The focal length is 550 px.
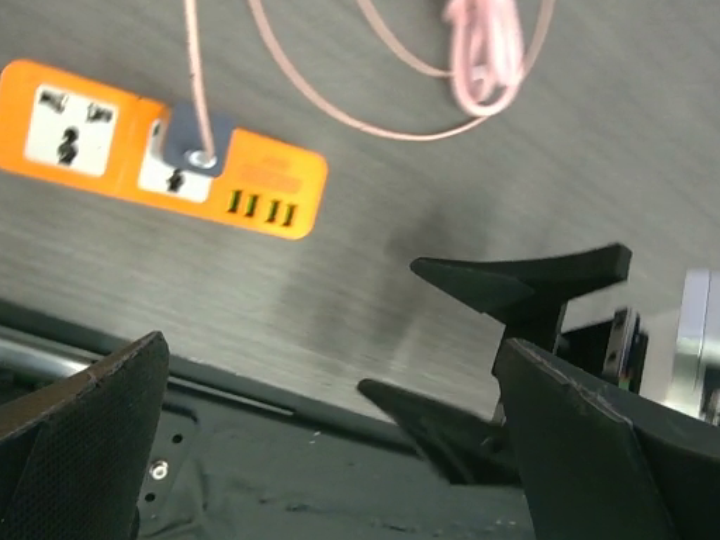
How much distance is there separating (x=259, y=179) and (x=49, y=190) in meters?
0.105

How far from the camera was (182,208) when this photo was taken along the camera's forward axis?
0.277 m

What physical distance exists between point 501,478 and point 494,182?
210 millimetres

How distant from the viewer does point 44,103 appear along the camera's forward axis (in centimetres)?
24.0

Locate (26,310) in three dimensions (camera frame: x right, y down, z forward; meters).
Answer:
(-0.176, 0.021, 0.285)

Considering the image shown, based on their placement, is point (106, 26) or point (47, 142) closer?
point (47, 142)

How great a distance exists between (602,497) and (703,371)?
0.502 ft

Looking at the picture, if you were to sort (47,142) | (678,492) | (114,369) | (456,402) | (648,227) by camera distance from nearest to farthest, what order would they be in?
(678,492)
(114,369)
(47,142)
(456,402)
(648,227)

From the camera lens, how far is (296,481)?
0.377m

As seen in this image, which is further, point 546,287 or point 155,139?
point 546,287

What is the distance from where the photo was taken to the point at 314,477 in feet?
1.256

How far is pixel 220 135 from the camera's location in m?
0.244

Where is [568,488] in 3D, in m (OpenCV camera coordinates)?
(0.040, 0.042, 0.106)

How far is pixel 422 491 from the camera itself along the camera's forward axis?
0.432m

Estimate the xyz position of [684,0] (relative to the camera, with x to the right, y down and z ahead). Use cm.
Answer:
(25.5, -21.2, 44.0)

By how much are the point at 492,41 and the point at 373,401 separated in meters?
0.211

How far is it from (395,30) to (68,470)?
12.35 inches

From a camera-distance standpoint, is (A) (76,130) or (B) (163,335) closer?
(A) (76,130)

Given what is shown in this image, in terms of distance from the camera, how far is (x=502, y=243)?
41.4 centimetres

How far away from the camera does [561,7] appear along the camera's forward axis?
39.0 cm

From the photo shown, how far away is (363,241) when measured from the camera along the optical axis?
36.2 cm

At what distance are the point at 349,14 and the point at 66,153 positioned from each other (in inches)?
6.94

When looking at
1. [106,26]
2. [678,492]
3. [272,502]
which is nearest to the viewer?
[678,492]
